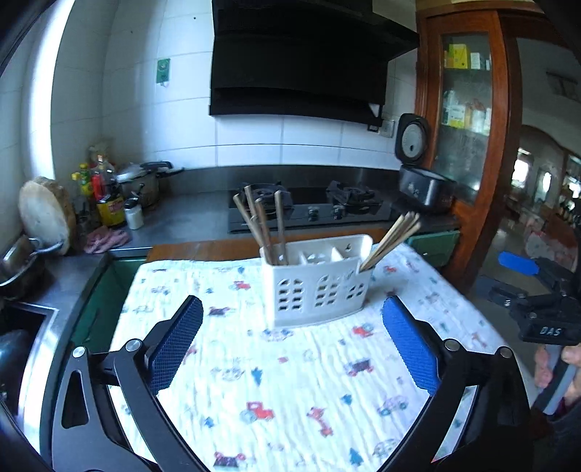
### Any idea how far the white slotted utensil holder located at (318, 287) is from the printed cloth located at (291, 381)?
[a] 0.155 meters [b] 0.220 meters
a

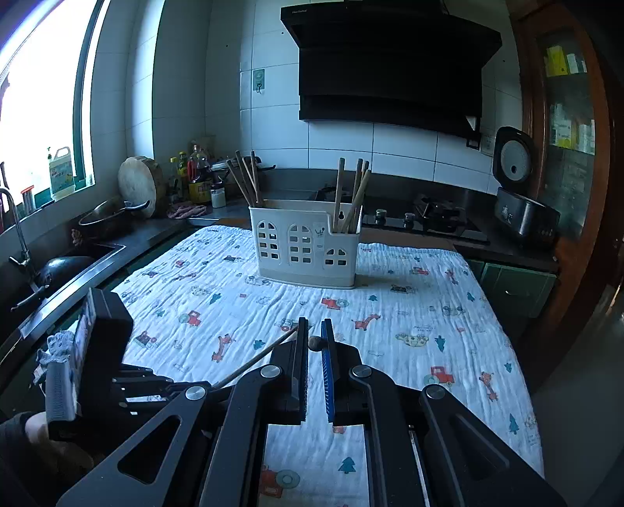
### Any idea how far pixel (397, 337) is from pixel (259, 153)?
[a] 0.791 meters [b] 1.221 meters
b

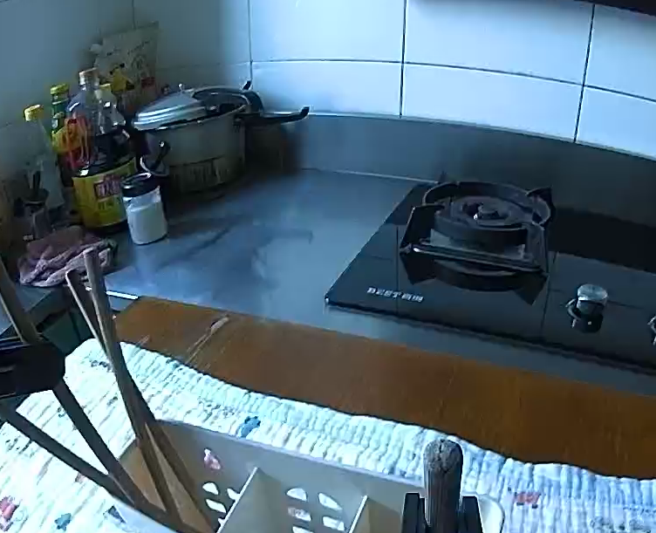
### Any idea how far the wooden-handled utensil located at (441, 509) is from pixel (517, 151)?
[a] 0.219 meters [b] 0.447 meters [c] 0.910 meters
c

